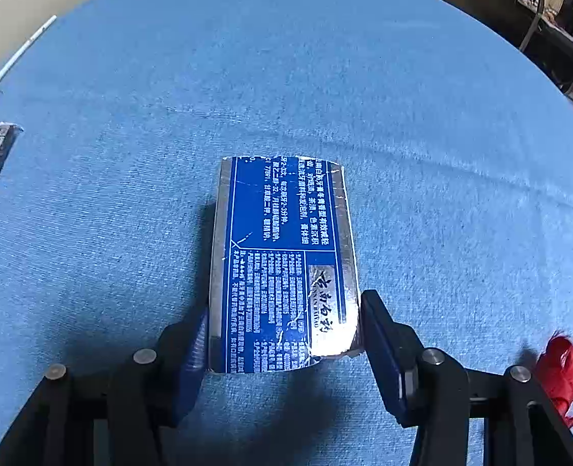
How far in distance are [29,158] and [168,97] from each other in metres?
0.123

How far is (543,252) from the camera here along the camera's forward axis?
17.5 centimetres

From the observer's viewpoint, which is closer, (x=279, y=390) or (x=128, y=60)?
(x=279, y=390)

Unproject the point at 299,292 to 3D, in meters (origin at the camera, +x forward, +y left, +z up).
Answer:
(0.111, -0.005, -0.022)

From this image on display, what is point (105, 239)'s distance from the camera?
0.510 feet

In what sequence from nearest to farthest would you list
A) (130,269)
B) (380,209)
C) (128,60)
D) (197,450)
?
(197,450), (130,269), (380,209), (128,60)

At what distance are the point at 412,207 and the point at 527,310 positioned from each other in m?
0.109

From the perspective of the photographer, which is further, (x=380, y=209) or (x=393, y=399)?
(x=380, y=209)

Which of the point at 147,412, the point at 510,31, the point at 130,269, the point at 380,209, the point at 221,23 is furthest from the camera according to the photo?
the point at 510,31

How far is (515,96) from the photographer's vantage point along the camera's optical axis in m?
0.257

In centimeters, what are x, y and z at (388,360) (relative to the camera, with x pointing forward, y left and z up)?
(8.0, -2.9, -3.6)

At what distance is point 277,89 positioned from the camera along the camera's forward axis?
8.46 inches

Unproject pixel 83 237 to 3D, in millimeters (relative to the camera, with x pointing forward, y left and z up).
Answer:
(154, 119, -4)

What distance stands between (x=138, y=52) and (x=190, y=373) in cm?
28.2

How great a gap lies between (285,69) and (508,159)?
0.203 m

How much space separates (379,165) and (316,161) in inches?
2.80

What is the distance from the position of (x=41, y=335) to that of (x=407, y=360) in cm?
17.9

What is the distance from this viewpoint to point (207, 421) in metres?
0.123

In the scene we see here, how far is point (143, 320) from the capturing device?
14.0 centimetres

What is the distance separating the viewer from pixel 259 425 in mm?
124

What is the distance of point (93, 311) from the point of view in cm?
13.8

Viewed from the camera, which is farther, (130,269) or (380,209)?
(380,209)

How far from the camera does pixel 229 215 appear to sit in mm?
121
